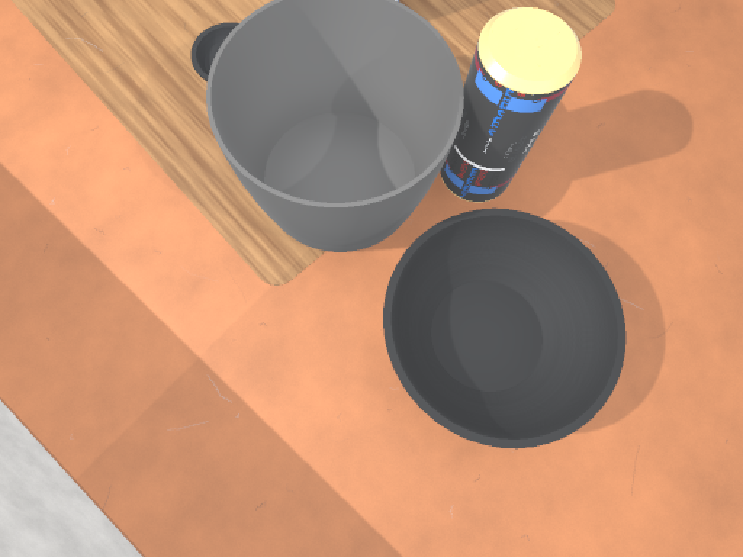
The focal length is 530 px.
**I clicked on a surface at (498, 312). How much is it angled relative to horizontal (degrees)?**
0°

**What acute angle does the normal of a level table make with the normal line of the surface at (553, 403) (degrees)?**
53°

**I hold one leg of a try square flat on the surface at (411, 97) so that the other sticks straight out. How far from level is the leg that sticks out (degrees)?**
8°

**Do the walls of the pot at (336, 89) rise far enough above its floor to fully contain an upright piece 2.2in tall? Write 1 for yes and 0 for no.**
1

